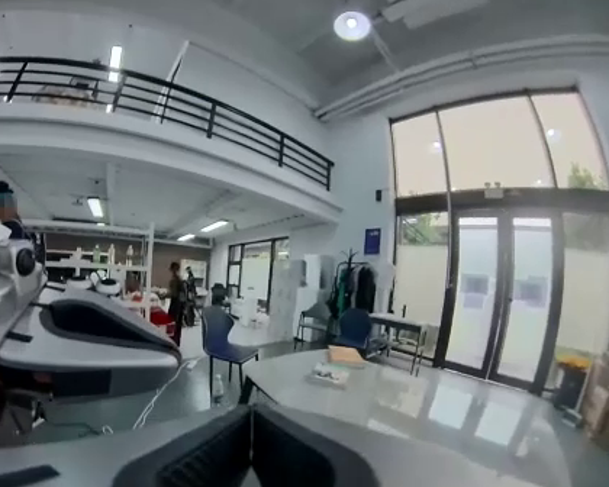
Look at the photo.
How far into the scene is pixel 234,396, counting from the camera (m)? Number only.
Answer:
1.60
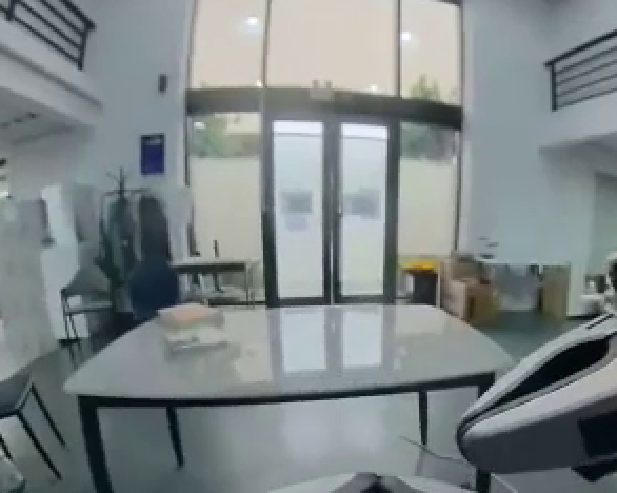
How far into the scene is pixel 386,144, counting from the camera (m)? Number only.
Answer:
4.11
